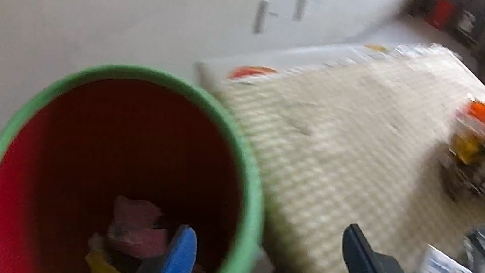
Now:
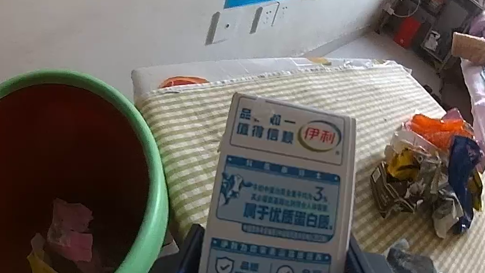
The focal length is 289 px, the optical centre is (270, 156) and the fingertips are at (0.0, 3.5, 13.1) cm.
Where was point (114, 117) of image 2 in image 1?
[186, 109]
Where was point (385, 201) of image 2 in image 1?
[457, 186]
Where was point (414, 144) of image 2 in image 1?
[477, 130]
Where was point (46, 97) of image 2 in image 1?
[108, 93]
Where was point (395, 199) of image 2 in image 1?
[465, 185]
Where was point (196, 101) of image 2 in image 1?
[270, 92]
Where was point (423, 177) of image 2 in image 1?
out of view
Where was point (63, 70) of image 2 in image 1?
[127, 64]
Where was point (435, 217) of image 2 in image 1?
out of view
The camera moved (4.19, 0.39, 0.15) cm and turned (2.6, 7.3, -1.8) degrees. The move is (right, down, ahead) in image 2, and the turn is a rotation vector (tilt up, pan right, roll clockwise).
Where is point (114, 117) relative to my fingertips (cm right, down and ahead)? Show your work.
Match in image 1: (186, 109)
Lens distortion: too large to triangulate
Estimated depth ≈ 23.2 cm
Right of the camera ≈ -14.1 cm
Down from the camera ≈ -3.5 cm
From the fingertips = (right, down, depth) - fingertips = (-14.1, -3.5, 23.2) - (0.0, 3.5, 13.1) = (-14.1, -7.0, 10.1) cm
Is that point where the fingertips would close? no
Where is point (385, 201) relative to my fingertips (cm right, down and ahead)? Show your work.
Match in image 1: (457, 186)
Lens distortion: too large to triangulate
Estimated depth ≈ 26.1 cm
Right of the camera ≈ 11.1 cm
Down from the camera ≈ 4.3 cm
From the fingertips = (right, down, depth) - fingertips = (11.1, 4.3, 26.1) - (0.0, 3.5, 13.1) = (11.1, 0.8, 13.0) cm
Is that point where the fingertips would close? no
